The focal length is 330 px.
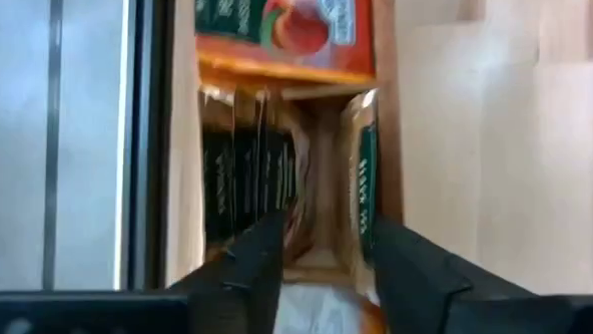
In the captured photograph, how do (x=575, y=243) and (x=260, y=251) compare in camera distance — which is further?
(x=575, y=243)

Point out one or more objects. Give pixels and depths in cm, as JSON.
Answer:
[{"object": "red-orange sachet", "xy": [280, 23], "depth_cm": 12.1}]

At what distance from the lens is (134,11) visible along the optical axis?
206 mm

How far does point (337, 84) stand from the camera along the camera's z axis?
129mm

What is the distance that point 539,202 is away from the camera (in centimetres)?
14.7

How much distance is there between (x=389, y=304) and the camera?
0.278 ft

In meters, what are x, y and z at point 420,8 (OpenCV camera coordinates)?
(0.064, -0.082, 0.166)

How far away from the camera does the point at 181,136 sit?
211 mm

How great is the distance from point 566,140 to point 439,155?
54 millimetres

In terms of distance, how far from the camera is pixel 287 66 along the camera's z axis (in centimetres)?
12.2

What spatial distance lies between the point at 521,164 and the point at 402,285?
0.369 ft

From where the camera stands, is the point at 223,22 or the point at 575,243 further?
the point at 575,243

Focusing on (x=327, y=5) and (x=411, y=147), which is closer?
(x=327, y=5)

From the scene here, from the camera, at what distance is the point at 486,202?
15.4cm

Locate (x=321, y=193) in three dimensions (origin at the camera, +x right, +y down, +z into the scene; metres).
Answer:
(0.010, 0.011, 0.137)

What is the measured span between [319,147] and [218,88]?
4.8 centimetres

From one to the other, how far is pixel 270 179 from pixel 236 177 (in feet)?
0.042

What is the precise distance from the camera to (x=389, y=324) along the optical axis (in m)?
0.085
